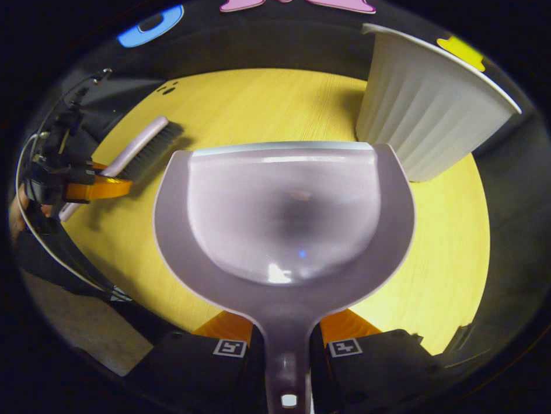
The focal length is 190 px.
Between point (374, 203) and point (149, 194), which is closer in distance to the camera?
point (374, 203)

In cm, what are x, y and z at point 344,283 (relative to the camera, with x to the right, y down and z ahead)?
(5.1, 6.5, 12.1)

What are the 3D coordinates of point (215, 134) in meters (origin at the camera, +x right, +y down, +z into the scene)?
(-0.113, -0.152, 0.311)

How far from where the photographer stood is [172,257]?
117 millimetres

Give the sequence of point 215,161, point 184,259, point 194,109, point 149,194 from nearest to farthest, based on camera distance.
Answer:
point 184,259, point 215,161, point 149,194, point 194,109

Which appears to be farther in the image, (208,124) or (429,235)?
(208,124)

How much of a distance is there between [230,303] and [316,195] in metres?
0.119

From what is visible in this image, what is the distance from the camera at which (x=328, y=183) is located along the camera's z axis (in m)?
0.161

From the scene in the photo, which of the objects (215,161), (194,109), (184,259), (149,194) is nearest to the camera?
(184,259)

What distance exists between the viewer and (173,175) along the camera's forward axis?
15.2 centimetres

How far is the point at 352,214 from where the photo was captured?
6.04 inches

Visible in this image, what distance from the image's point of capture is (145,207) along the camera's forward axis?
26.1cm

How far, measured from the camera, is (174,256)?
4.67 inches

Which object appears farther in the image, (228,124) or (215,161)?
(228,124)

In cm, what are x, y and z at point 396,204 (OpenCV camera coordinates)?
(10.2, -0.3, 13.4)

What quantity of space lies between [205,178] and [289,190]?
0.265ft

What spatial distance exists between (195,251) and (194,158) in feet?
0.333

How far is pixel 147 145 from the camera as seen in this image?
24.4 cm

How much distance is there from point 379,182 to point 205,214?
16.6 centimetres

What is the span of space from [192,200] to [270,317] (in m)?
0.131

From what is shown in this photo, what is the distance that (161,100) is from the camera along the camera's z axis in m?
0.420

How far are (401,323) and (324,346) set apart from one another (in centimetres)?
20.6

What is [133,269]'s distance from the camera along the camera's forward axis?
222mm
